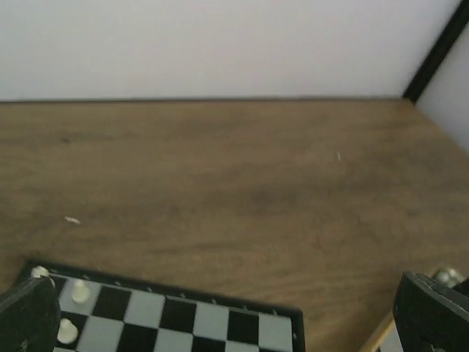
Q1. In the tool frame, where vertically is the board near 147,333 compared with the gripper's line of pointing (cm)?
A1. down: 20.6

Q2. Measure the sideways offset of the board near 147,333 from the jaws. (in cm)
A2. left: 7.1

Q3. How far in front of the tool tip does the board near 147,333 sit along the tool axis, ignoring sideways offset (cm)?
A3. 16.3

